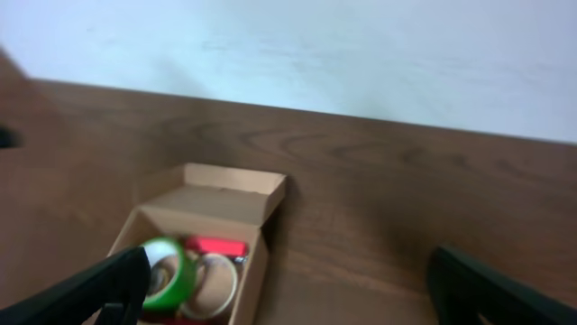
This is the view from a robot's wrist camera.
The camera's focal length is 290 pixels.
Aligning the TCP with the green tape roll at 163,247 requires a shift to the left.
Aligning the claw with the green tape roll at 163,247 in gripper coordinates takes 181 millimeters left and 221 millimeters down.
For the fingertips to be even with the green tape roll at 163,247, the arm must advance 263 millimeters.
